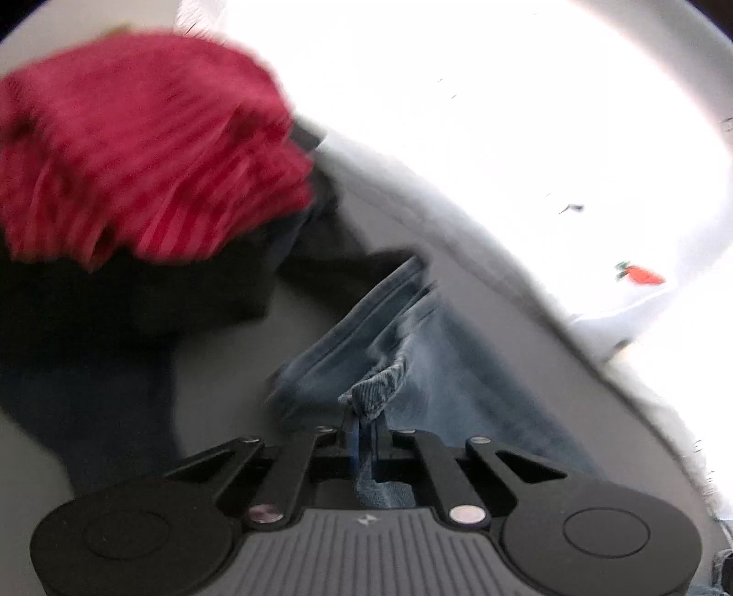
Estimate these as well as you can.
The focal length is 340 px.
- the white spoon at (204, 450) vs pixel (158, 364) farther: not in the image
- red striped cloth position in the image: (147, 151)
